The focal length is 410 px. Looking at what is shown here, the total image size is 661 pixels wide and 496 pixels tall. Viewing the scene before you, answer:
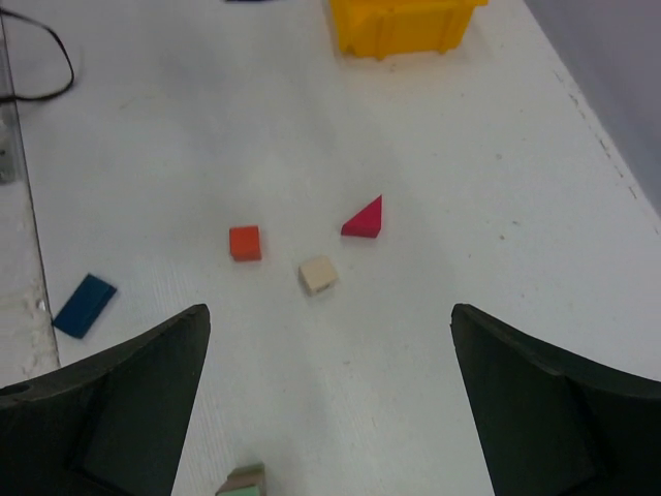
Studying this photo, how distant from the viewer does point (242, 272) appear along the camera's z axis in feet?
1.421

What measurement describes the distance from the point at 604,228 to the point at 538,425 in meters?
0.484

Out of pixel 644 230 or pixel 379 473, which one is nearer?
pixel 379 473

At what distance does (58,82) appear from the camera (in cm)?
48.7

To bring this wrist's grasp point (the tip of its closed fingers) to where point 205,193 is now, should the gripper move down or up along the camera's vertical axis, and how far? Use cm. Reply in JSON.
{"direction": "up", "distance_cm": 8.6}

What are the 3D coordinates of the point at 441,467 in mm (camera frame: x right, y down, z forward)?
(100, 208, 393)

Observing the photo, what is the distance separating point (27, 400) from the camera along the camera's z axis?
0.063 meters

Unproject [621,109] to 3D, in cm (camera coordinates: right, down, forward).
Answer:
(38.0, -19.6, 54.0)

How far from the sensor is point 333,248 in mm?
449

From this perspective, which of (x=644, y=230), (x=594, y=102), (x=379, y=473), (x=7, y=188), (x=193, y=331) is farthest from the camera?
(x=594, y=102)

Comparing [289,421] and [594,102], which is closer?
[289,421]

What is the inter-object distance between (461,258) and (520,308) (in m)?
0.083

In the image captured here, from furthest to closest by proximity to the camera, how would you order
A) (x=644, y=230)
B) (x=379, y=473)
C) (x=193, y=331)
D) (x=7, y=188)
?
(x=644, y=230)
(x=7, y=188)
(x=379, y=473)
(x=193, y=331)

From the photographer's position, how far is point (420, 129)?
50.5 centimetres

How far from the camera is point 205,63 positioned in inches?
20.11

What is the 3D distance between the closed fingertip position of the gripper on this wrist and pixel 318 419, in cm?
28.7

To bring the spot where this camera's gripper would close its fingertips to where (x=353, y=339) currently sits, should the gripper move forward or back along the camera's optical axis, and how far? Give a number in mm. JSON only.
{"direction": "forward", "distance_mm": 273}

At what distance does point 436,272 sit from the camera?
1.475 feet

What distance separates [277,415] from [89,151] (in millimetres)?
362

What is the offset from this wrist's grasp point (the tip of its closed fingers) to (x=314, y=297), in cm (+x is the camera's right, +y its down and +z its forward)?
(-2.4, 2.7, 28.3)

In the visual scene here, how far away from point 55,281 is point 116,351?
15.48 inches

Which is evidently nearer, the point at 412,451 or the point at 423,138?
the point at 412,451

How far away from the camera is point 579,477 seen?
0.074 meters

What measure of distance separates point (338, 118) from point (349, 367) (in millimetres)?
295

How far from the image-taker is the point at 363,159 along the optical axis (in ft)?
1.590

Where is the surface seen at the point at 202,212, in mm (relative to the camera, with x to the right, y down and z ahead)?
(-150, -46, 449)

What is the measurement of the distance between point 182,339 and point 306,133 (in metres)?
0.407
